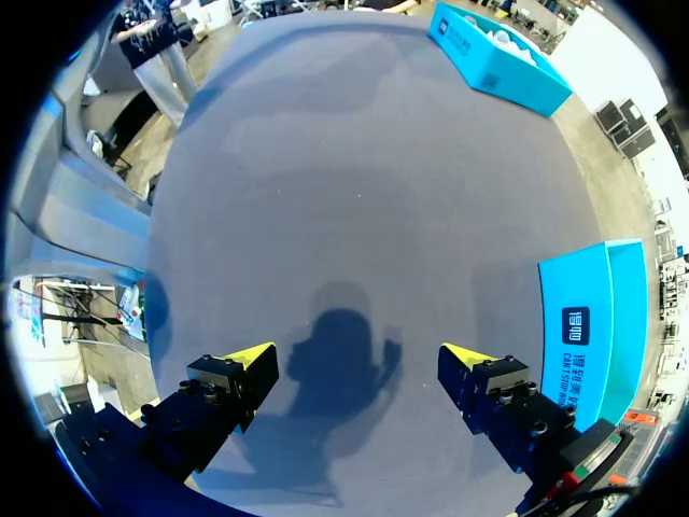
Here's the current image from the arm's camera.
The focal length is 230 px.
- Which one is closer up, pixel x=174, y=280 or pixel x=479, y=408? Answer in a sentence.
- Of pixel x=174, y=280 and pixel x=479, y=408, the one in front from the camera's view is pixel x=479, y=408.
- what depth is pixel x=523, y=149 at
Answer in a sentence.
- From the viewpoint of this photo, pixel x=523, y=149 is 33.2 centimetres away.
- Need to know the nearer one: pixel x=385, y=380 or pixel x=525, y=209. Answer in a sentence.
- Of the two, pixel x=385, y=380 and pixel x=525, y=209, the one nearest the camera is pixel x=385, y=380.
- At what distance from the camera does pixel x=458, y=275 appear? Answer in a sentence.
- In this image, the depth of pixel x=458, y=275 is roughly 27.6 centimetres.
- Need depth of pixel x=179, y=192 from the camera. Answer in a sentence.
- The camera sees pixel x=179, y=192 at a depth of 27.0 centimetres.
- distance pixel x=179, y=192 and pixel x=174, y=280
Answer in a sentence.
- The straight-line distance between pixel x=179, y=192 and pixel x=174, y=280 is 14.6 centimetres.
